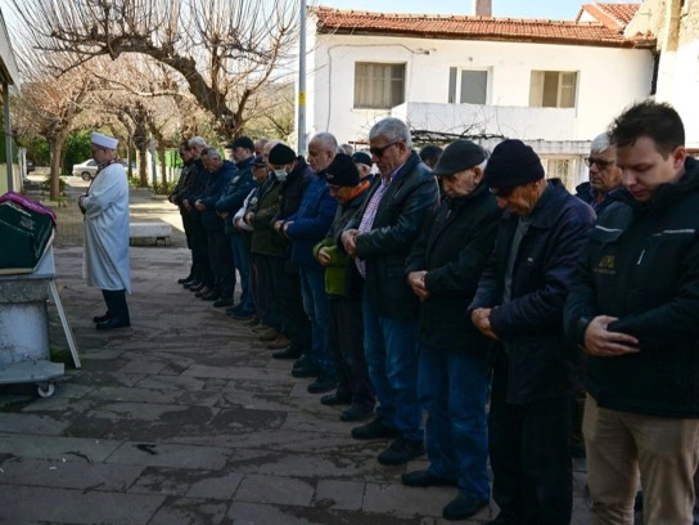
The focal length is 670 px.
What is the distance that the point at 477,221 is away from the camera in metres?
3.38

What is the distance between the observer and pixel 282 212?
20.2 feet

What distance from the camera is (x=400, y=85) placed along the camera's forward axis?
19745mm

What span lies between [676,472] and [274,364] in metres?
4.32

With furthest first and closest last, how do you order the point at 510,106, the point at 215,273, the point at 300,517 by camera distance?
1. the point at 510,106
2. the point at 215,273
3. the point at 300,517

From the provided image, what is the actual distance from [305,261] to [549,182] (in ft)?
8.96

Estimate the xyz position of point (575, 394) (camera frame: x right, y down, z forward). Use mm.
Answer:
(1005, 587, 2956)

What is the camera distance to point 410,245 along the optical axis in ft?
13.3

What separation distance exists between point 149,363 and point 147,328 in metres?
1.36

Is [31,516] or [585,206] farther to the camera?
[31,516]

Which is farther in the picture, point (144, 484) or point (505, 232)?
point (144, 484)

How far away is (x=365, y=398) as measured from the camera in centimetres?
491

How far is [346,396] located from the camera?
17.0ft

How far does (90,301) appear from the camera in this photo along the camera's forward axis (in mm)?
8679

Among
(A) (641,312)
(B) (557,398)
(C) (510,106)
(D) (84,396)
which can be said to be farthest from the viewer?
(C) (510,106)

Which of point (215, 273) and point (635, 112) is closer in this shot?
point (635, 112)

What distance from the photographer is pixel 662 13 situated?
60.5 ft

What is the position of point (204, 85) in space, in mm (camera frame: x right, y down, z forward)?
(-3053, -3744, 14474)

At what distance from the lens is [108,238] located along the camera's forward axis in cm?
701

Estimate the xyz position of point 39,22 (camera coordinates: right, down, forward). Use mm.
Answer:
(-6597, -5107, 14743)

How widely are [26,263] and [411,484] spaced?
348 cm

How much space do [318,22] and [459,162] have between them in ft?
54.2

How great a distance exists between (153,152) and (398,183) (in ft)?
118
